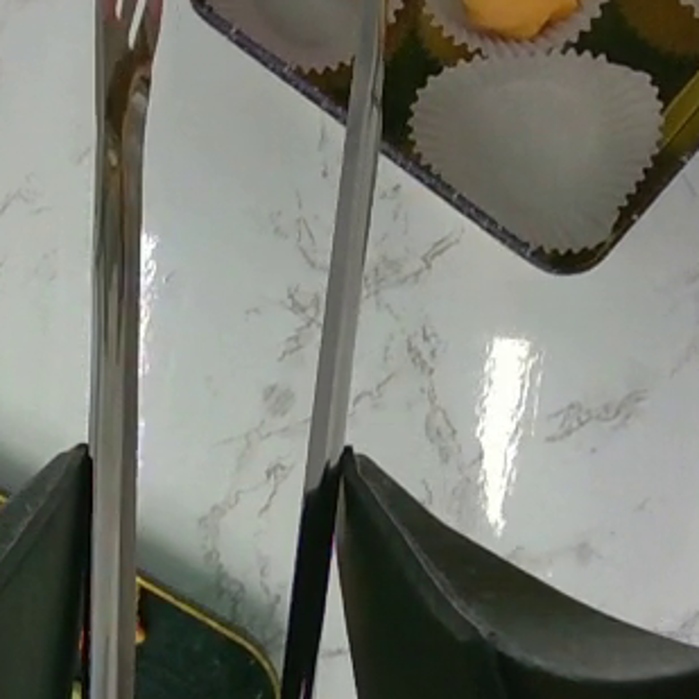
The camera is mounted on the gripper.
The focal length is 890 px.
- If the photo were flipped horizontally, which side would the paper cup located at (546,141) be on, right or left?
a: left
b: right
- a: left
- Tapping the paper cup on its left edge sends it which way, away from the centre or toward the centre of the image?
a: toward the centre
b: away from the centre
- b: away from the centre
